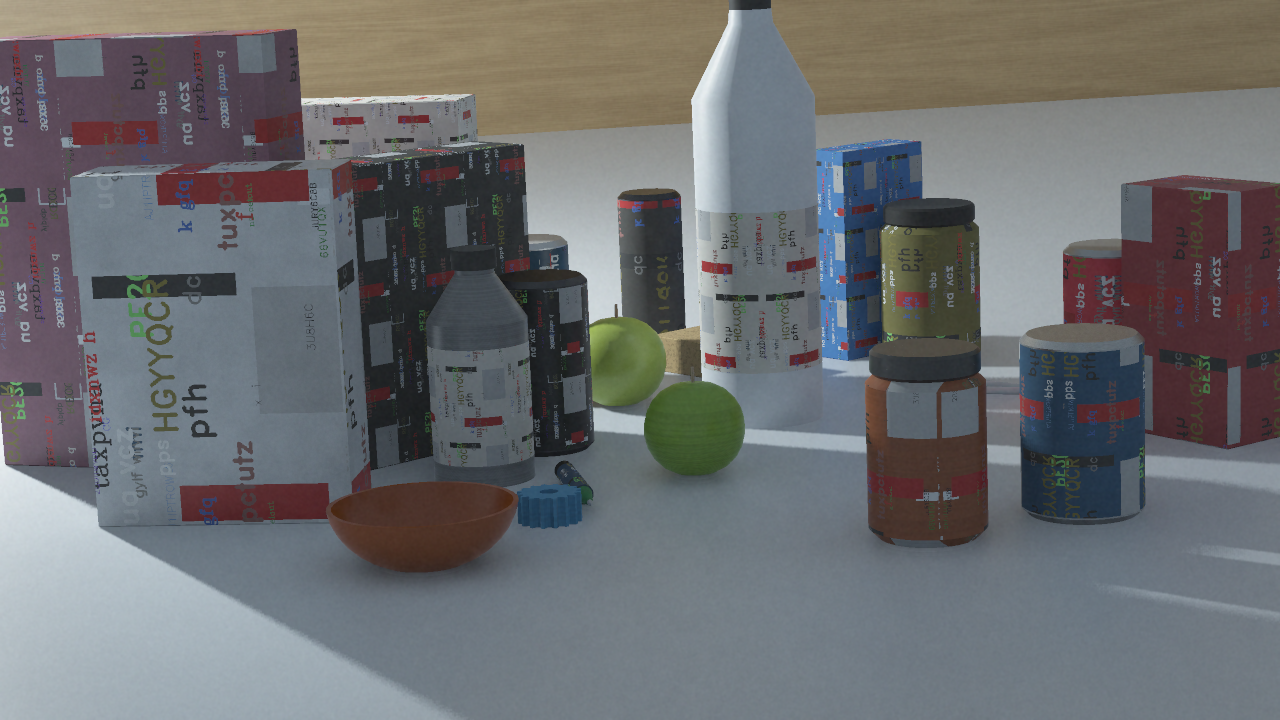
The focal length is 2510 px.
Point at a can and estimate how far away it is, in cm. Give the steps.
Pixel: (1082, 423)
Edges: (1082, 323), (1082, 524)
Apparent size = 524 − 323 = 201 px
True size ≈ 12.1 cm
Depth = focal length × true size / apparent size = 2510 × 12.1 / 201 = 151.1 cm
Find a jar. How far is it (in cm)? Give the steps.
Pixel: (926, 443)
Edges: (924, 338), (928, 547)
Apparent size = √((928 − 924)² + (547 − 338)²) = 209 px
True size ≈ 12.2 cm
Depth = focal length × true size / apparent size = 2510 × 12.2 / 209 = 146.5 cm
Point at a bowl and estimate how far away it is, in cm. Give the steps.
Pixel: (423, 511)
Edges: (334, 531), (510, 522)
Apparent size = √((510 − 334)² + (531 − 522)²) = 176 px
True size ≈ 10.0 cm
Depth = focal length × true size / apparent size = 2510 × 10.0 / 176 = 142.6 cm
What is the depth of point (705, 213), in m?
1.785
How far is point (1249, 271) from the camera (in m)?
1.658
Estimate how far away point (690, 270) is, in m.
2.550
